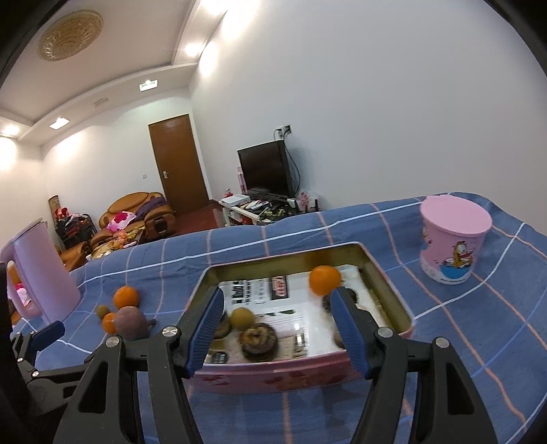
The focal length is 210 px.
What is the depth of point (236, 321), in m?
0.203
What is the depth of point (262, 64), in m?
1.379
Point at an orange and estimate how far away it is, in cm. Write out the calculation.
Location: (325, 278)
Edge pixels: (310, 289), (336, 269)
Apparent size = sqrt((336 - 310)^2 + (289 - 269)^2) = 33 px
Actual size ≈ 3.7 cm
Distance = focal length * actual size / apparent size = 210 * 3.7 / 33 = 23.5 cm
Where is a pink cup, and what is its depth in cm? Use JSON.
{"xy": [449, 221], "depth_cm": 17.5}
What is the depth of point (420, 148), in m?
0.735
